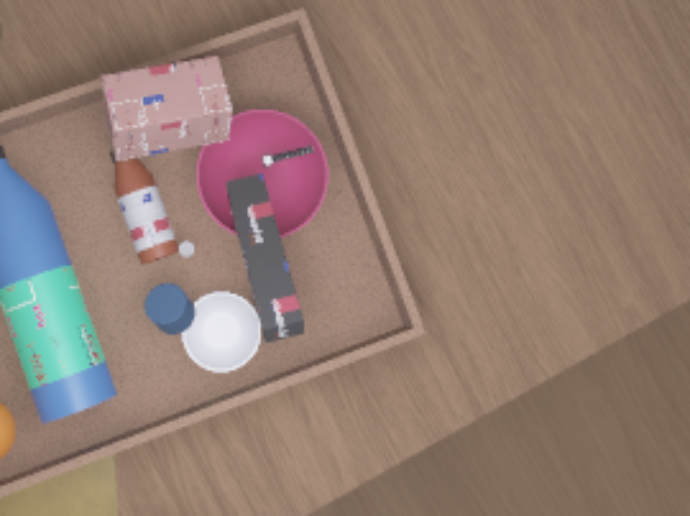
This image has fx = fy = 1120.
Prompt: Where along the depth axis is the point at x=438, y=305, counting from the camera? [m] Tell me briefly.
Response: Estimated at 1.37 meters.

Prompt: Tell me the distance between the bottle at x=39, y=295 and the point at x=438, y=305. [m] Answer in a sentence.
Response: I get 0.47 meters.

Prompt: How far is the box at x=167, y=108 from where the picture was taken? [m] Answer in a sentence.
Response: The depth is 1.20 meters.

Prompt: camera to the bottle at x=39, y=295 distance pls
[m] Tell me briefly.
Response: Estimated at 1.23 meters.

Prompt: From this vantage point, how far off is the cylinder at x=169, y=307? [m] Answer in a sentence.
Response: The camera is 1.27 meters from the cylinder at x=169, y=307.

